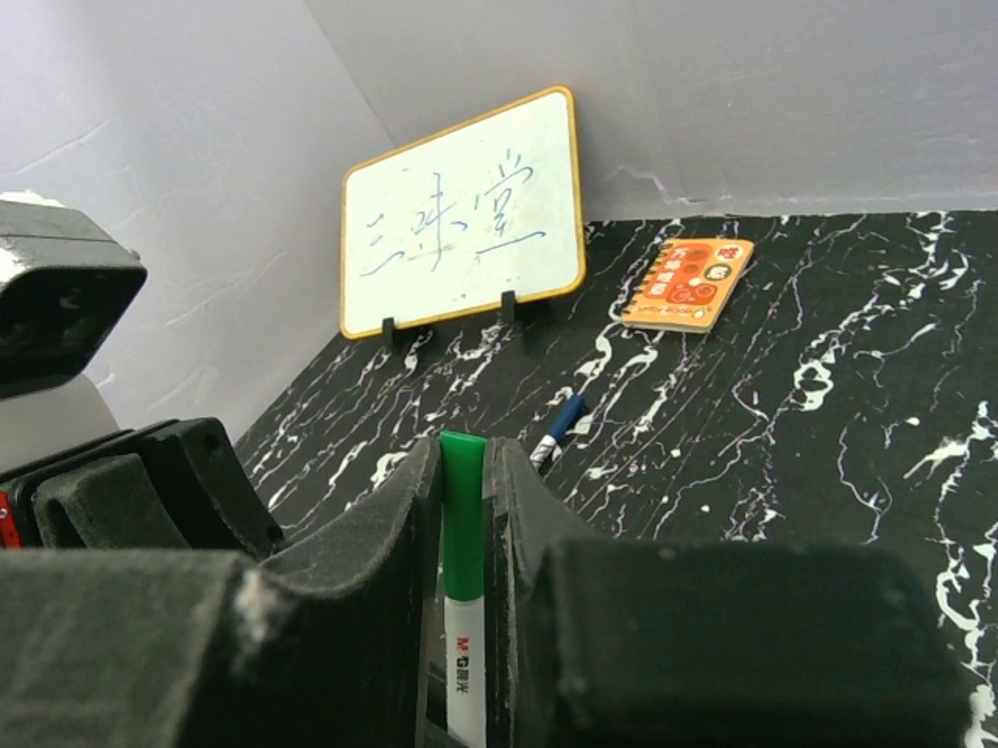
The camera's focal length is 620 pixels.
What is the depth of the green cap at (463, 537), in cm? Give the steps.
Actual size ~ 4.2 cm
Edge pixels: (463, 433), (463, 600)
Size in pixels = 600 - 433 = 167 px
Depth = focal length * actual size / size in pixels = 620 * 4.2 / 167 = 15.6 cm
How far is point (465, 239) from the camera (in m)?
0.62
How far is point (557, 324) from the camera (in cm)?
56.9
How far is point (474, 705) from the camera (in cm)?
15.4
